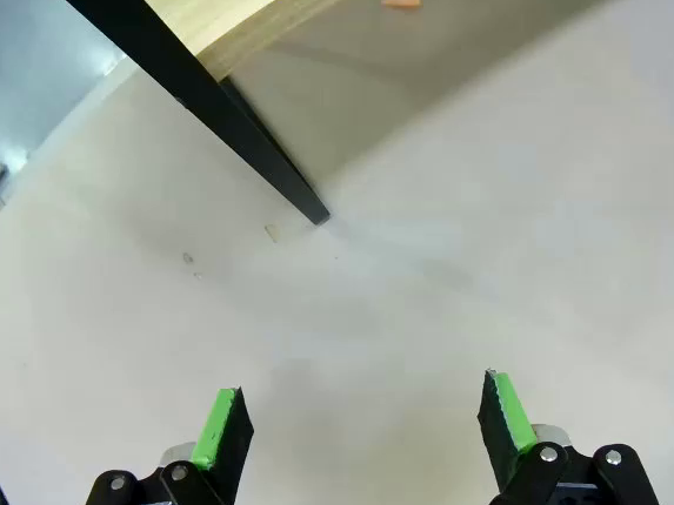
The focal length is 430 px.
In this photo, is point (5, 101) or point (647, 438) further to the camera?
point (5, 101)

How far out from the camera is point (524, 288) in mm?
225

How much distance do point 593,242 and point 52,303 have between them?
382 mm

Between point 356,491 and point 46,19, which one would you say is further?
point 46,19

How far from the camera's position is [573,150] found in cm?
23.1

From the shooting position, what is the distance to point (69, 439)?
0.263 m

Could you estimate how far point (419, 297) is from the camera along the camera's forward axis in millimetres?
235

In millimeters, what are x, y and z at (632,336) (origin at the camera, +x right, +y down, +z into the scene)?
(176, 49, 208)

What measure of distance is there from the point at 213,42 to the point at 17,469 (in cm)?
39.7

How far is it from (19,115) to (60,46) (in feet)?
1.212

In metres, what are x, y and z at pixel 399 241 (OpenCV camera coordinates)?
(0.036, -0.006, 0.242)

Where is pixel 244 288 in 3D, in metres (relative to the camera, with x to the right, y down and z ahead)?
(-0.056, 0.022, 0.255)

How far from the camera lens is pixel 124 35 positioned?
0.076 m

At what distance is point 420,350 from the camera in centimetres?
23.1

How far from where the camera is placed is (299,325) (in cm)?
24.5

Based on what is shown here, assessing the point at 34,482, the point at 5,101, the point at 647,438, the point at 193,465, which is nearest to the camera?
the point at 193,465

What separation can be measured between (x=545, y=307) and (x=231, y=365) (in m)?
0.188

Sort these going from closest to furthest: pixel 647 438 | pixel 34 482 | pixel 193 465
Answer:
pixel 193 465
pixel 647 438
pixel 34 482

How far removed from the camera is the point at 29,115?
1.479 metres

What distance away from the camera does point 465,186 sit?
0.789 feet

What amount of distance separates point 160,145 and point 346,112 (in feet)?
0.442

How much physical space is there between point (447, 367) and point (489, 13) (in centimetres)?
23.9

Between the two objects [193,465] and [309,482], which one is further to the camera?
[309,482]
